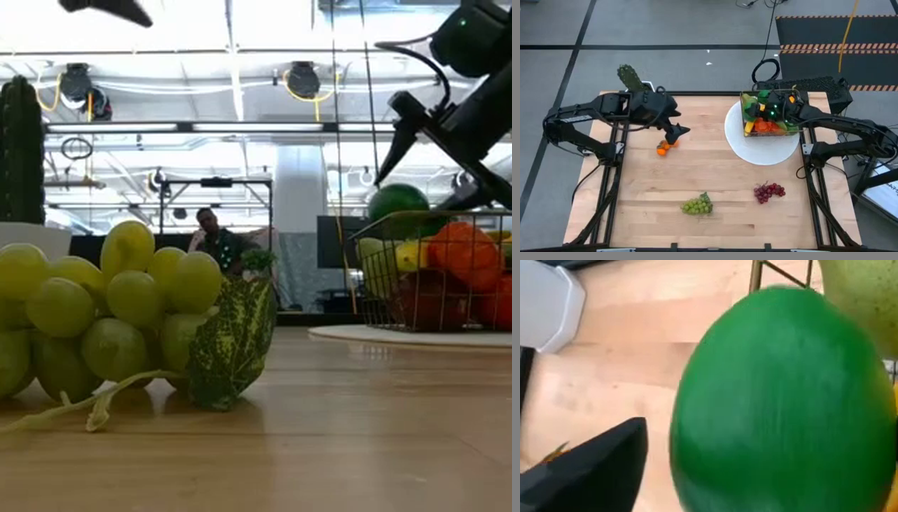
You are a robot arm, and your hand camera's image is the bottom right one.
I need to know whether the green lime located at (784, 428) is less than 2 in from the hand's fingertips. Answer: yep
